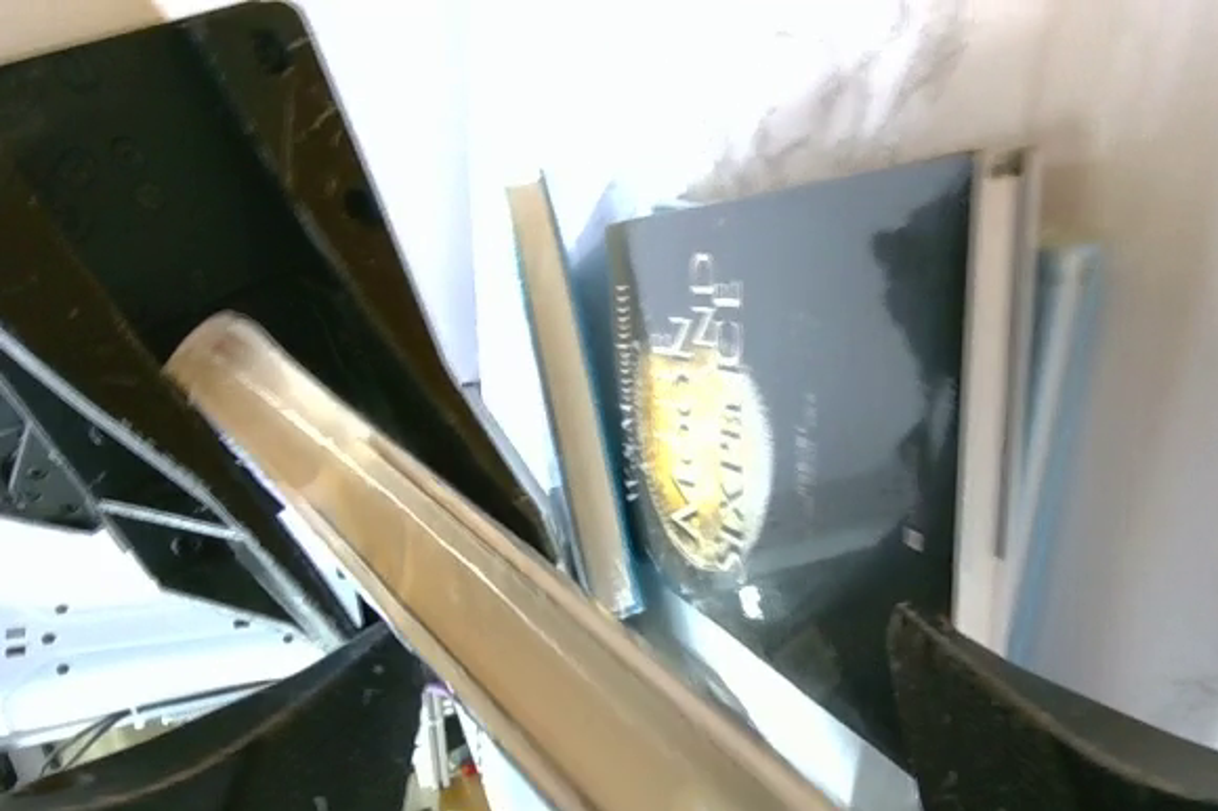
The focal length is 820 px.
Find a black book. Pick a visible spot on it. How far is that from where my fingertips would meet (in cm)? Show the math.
Where the fingertips would meet: at (657, 621), depth ≈ 14.9 cm
Black book: at (801, 330), depth ≈ 22.5 cm
Forward = object depth − fingertip depth = 22.5 − 14.9 = 7.6 cm
Right of the fingertips ≈ 3.8 cm
Down from the fingertips ≈ -6.9 cm
Straight-line distance = √(forward² + right² + down²) = √(7.6² + 3.8² + (-6.9)²) = 10.9 cm
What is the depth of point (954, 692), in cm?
11.4
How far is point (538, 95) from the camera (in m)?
0.49
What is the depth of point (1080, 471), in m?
0.19
